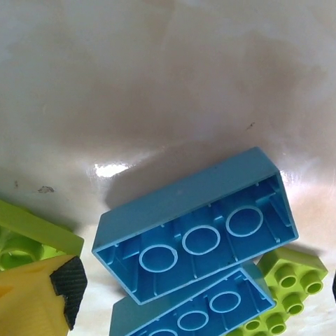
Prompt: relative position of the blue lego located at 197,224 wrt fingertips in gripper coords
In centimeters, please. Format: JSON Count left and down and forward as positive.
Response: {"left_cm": 0.4, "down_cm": -1.6, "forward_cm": 0.5}

